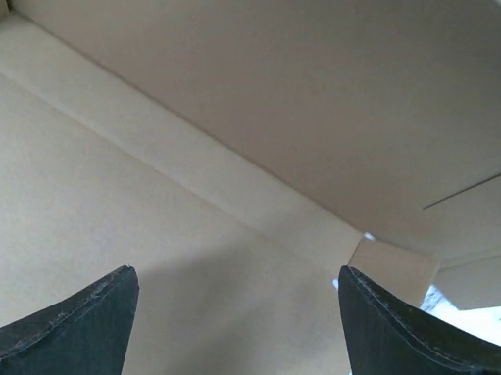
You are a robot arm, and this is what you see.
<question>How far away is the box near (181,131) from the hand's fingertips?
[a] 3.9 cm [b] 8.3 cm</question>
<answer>b</answer>
